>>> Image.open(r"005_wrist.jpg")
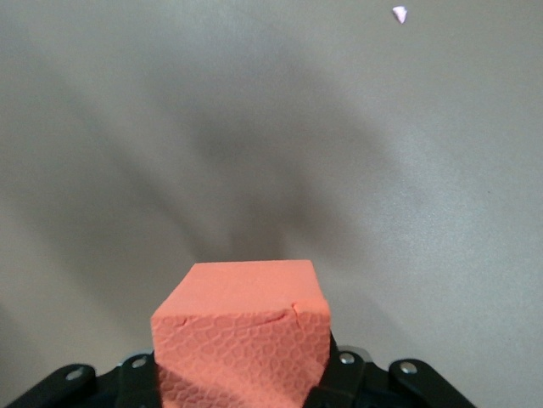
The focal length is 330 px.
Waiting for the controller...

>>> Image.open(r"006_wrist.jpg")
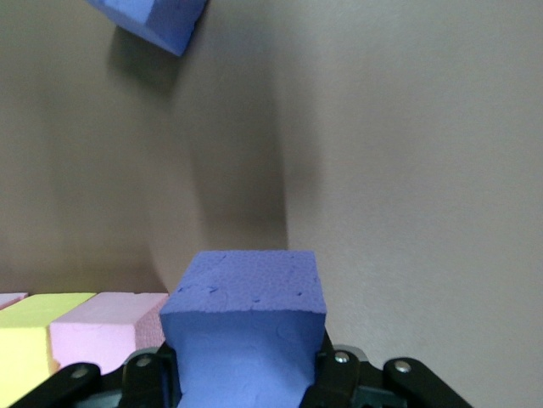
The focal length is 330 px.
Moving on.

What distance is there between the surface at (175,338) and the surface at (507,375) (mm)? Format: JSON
{"answer_mm": 264}
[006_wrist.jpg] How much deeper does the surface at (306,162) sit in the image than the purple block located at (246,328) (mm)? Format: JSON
{"answer_mm": 134}
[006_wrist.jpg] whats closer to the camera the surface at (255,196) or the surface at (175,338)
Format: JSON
{"answer": "surface at (175,338)"}
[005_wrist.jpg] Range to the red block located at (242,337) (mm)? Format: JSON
{"answer_mm": 106}
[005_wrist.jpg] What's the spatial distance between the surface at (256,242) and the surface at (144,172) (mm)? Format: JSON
{"answer_mm": 103}
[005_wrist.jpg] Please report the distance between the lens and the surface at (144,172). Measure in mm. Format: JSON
{"answer_mm": 255}
